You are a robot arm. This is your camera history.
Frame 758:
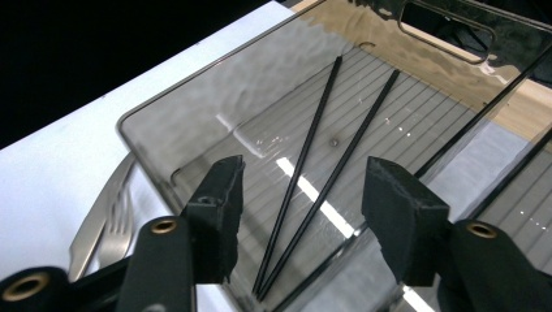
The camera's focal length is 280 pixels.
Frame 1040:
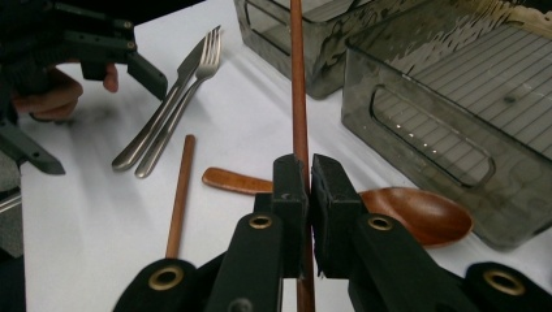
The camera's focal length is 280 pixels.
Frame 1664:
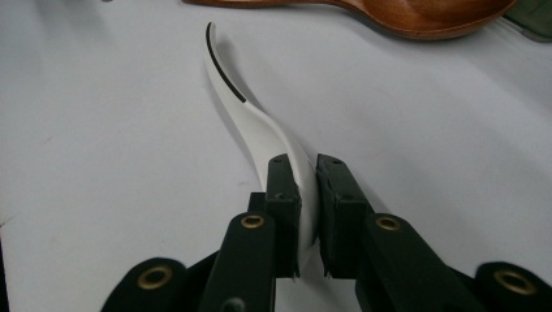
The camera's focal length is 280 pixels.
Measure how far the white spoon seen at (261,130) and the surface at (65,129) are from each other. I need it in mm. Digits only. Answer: 116
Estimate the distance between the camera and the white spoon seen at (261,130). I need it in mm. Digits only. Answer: 111
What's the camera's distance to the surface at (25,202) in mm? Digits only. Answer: 136
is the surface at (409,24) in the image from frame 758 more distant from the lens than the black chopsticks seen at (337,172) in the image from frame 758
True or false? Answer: True.
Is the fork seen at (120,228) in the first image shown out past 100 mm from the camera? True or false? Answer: True.
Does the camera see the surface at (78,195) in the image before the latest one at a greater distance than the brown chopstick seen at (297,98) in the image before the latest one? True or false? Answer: True.
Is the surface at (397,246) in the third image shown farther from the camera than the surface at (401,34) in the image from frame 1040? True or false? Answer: False.
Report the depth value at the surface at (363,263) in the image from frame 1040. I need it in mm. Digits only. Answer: 63
